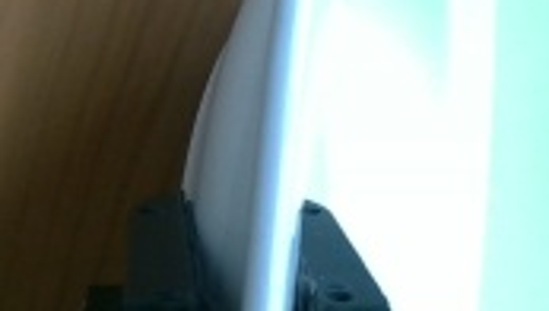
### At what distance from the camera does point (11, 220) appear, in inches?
5.0

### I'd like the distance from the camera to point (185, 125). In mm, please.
173

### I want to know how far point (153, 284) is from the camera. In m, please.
0.079

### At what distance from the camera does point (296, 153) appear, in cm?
7.9

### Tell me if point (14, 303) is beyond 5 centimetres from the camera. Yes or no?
yes

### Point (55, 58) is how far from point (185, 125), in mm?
41

